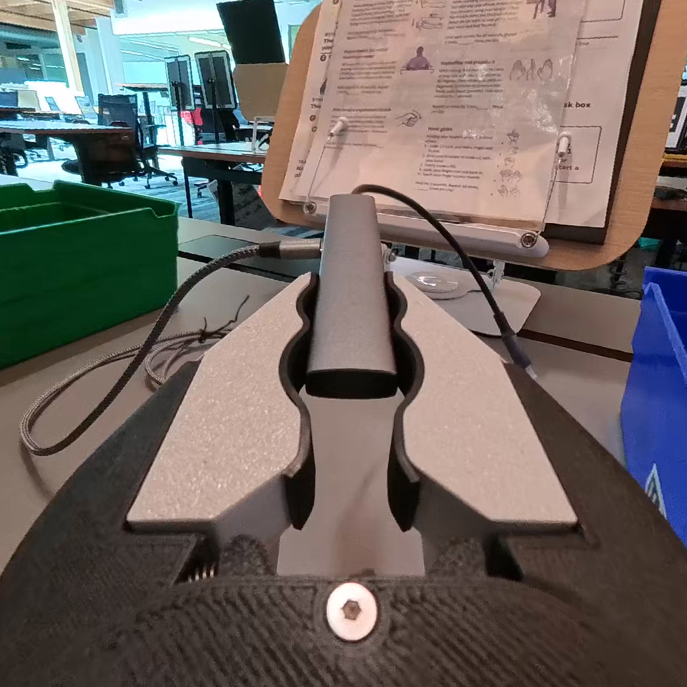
The spot at (541,639) sits 4.9 centimeters from the camera.
The spot at (135,101) sits 367.7 centimeters from the camera.
The spot at (334,66) sits 39.8 centimeters from the camera.
The spot at (571,90) sits 32.2 centimeters from the camera.
The spot at (562,184) sits 32.1 centimeters from the camera.
The spot at (497,244) sits 32.5 centimeters from the camera.
The camera is separated from the spot at (600,223) by 30.9 centimeters.
The vector from the spot at (334,66) to the spot at (541,639) has a length of 46.4 centimeters.
